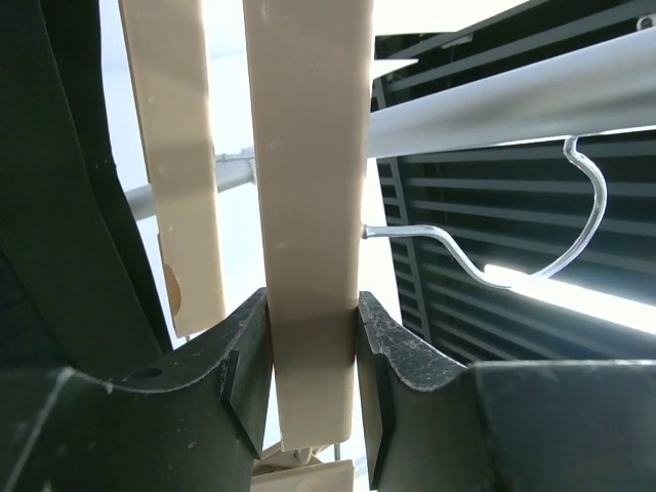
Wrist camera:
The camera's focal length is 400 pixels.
(1) Checking: how far is the spot at [566, 215] from my camera right now, in cm? No need to be exact. Don't use digits.
Solution: Two hundred twenty-nine centimetres
(2) Next, the distance between the spot at [426, 252] and the spot at [563, 337]. [cm] No need to be exact. Don't use digits.
Solution: One hundred thirty-four centimetres
(3) What distance separates the spot at [331, 275] from the camera, in cm? No need to be exact. Don't use digits.
Solution: Twelve centimetres
(4) what is distance of the spot at [186, 441] to the camera
[cm] No need to be exact. Don't use digits.
Solution: Six centimetres
(5) Camera-wise, the spot at [271, 138] or the spot at [563, 337], which is closer?
Solution: The spot at [271, 138]
